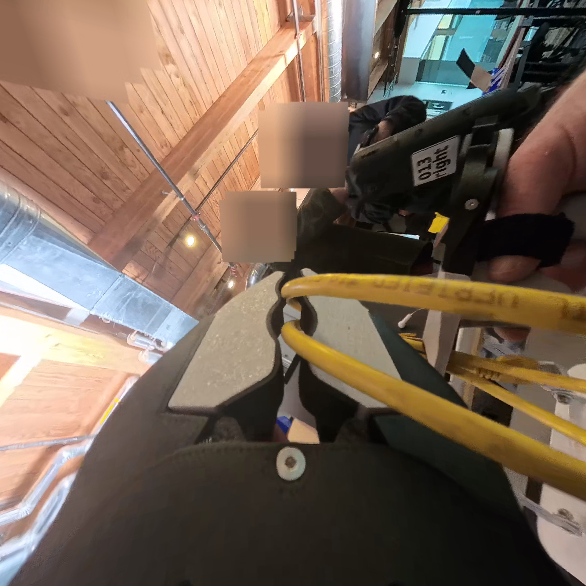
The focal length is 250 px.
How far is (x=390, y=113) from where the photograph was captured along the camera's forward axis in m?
1.09

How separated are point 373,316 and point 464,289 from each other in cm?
4.3

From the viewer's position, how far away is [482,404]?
0.47 metres

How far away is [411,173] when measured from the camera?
0.20m

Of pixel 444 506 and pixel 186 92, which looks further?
pixel 186 92

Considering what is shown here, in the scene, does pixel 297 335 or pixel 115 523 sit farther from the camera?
pixel 297 335

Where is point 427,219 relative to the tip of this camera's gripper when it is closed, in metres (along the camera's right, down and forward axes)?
(1.419, -0.767, 2.459)

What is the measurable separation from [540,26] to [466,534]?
525.8 cm

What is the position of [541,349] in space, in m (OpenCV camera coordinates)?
(0.419, 0.095, 0.415)

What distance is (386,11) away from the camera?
4.91 m

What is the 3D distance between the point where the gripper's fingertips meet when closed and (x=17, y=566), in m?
3.70

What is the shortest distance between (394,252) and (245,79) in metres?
3.20

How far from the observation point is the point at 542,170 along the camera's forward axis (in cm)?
11.7

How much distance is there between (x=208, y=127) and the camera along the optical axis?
103.11 inches

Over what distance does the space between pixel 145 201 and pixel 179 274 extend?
3.798 feet

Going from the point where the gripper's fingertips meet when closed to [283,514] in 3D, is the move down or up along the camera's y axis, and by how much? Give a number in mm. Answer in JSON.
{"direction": "down", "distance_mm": 49}

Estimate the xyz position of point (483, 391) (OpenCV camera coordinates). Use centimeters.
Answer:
(36.3, 18.8, 46.9)

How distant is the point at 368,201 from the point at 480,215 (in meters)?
0.11

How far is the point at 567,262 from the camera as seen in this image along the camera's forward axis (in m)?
0.13

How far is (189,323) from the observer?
250.3cm

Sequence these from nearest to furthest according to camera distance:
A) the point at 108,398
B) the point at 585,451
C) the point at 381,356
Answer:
1. the point at 381,356
2. the point at 585,451
3. the point at 108,398

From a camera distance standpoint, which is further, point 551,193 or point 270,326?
point 551,193

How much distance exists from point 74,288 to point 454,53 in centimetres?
705.0

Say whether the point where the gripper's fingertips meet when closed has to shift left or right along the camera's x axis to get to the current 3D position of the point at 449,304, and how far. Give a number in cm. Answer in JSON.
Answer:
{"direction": "right", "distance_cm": 3.3}

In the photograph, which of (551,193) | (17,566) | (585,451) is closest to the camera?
(551,193)

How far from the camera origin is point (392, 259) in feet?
3.08

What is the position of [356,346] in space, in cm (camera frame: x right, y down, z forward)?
(2.1, 1.8, 8.0)
